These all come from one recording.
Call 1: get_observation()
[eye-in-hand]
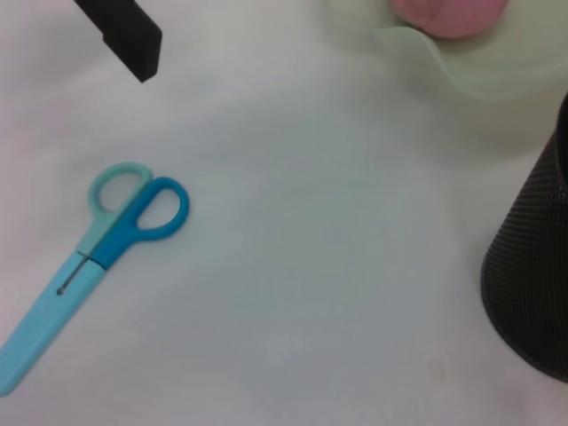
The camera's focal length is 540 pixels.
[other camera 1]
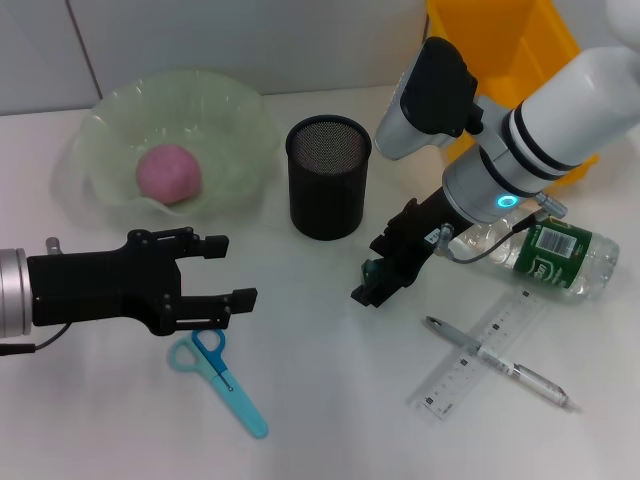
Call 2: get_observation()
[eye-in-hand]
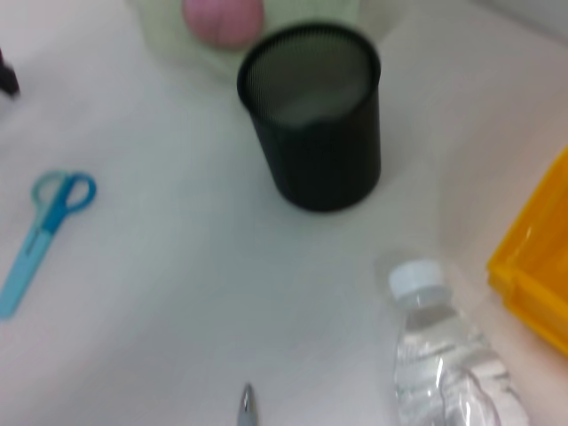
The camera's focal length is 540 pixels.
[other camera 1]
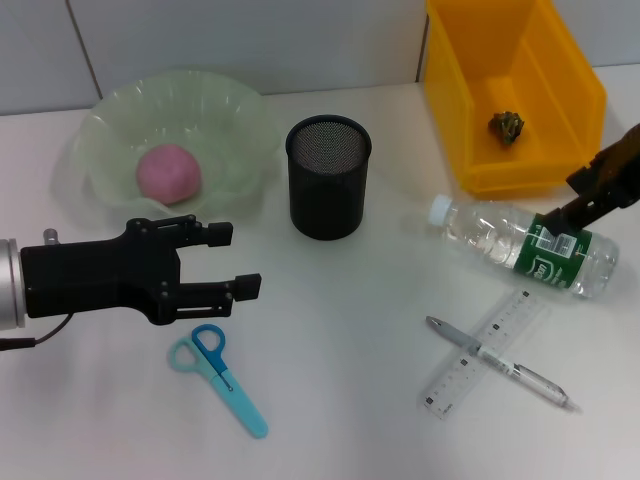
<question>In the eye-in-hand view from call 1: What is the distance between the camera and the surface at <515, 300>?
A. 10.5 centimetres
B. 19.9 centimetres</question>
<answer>B</answer>
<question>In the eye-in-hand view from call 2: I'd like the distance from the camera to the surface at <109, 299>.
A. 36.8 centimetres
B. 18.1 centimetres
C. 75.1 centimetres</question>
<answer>A</answer>
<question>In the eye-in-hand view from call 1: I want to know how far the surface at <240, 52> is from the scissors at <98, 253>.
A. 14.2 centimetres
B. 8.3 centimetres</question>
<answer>A</answer>
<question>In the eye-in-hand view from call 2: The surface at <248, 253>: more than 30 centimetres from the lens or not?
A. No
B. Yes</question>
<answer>B</answer>
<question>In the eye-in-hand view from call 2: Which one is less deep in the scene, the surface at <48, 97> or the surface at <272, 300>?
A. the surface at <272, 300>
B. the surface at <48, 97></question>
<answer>A</answer>
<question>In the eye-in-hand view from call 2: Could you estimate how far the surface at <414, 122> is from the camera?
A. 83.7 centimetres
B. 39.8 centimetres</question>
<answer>B</answer>
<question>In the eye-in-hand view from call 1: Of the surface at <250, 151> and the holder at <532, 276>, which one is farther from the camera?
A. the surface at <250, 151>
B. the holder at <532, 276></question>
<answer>A</answer>
